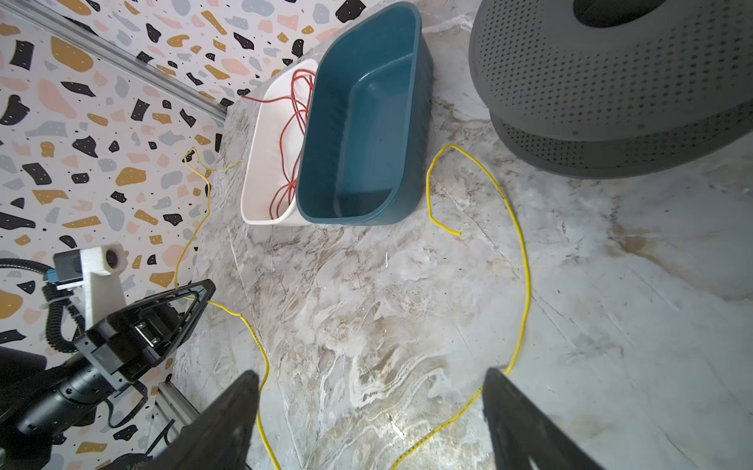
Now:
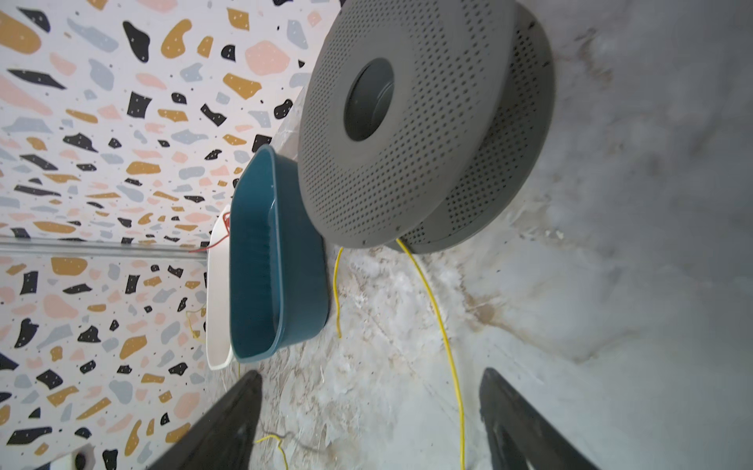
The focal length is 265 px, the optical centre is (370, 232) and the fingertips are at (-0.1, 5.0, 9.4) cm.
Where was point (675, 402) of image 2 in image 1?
out of view
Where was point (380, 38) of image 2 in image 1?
out of view
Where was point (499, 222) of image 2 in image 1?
[687, 168]
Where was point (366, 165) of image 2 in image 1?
[604, 54]
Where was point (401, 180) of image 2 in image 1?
[654, 82]
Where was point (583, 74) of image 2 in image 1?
out of view
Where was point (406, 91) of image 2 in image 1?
out of view
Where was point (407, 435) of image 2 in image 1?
[489, 325]
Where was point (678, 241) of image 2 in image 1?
out of view
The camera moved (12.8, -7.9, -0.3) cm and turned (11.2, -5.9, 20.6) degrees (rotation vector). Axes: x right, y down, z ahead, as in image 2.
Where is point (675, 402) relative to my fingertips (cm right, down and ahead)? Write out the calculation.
Same point in image 1: out of view, so can't triangulate
Depth by eye ≈ 11.3 cm
Right of the camera ≈ 13.1 cm
Down from the camera ≈ 6.8 cm
From the fingertips = (right, down, depth) - fingertips = (13.1, 6.8, 11.3) - (-0.1, 5.0, 9.4) = (13.2, 1.8, 1.9) cm
Between the fingers? no
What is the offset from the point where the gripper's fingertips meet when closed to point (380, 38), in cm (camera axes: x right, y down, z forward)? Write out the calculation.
Same point in image 1: out of view, so can't triangulate
Depth by eye ≈ 18.0 cm
Right of the camera ≈ 0.7 cm
Down from the camera ≈ -12.4 cm
From the fingertips = (right, down, depth) - fingertips = (0.7, -12.4, 18.0) - (-0.1, 5.0, 9.4) = (0.8, -17.4, 8.6) cm
Between the fingers? no
